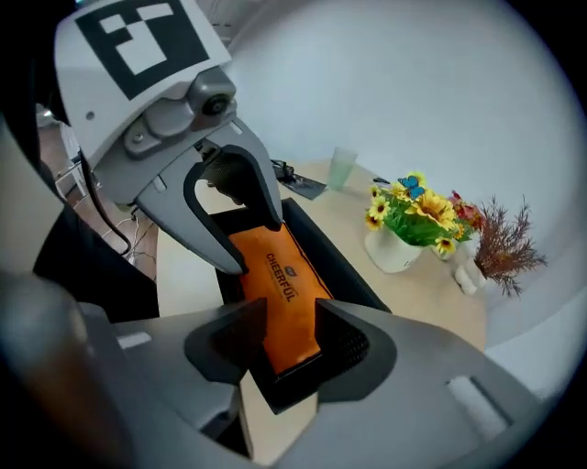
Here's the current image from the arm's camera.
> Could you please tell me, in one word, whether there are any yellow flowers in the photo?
Yes
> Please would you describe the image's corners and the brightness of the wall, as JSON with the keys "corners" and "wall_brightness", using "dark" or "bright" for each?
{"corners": "dark", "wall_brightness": "bright"}
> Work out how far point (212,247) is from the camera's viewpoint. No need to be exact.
0.09 meters.
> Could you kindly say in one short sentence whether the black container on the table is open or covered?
The black container is open at the top.
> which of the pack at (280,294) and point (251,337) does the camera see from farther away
The pack at (280,294).
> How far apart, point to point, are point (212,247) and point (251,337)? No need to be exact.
0.07 meters.
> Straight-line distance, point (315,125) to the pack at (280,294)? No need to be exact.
1.32 meters.
